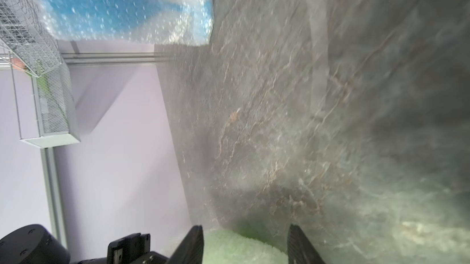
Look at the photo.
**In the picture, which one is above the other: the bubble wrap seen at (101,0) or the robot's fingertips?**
In the picture, the bubble wrap seen at (101,0) is above the robot's fingertips.

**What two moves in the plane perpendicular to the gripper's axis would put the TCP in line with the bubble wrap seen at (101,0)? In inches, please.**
The gripper should go 5.7 inches left and 4.3 inches up.

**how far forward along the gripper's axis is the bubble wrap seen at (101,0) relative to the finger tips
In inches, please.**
6.5 inches from the fingertips.

